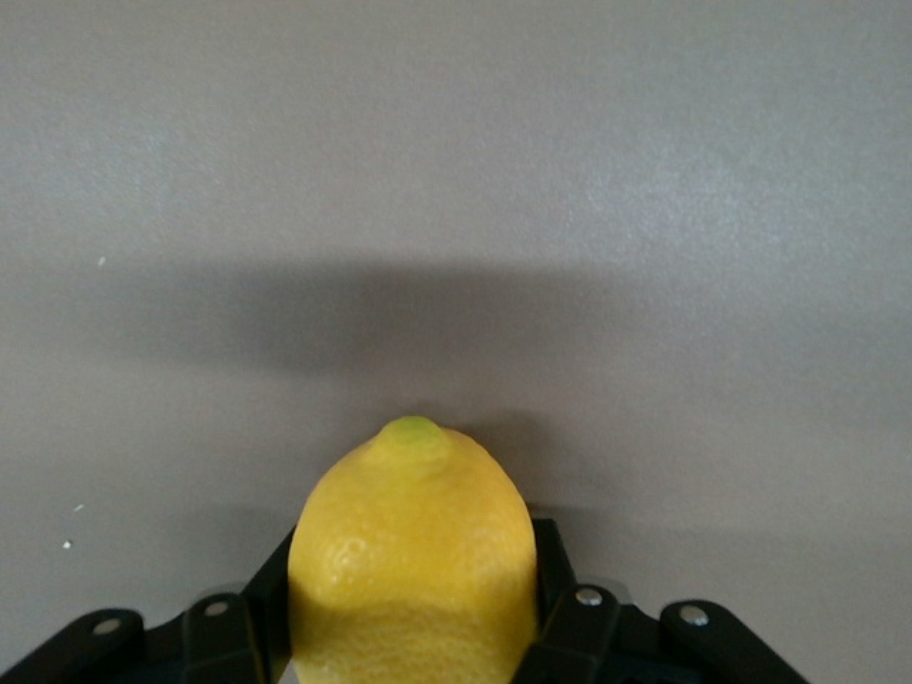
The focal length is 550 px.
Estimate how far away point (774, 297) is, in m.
0.145
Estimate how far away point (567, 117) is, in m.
0.144
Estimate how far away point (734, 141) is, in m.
0.140
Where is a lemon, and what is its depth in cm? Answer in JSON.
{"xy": [413, 552], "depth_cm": 11.9}
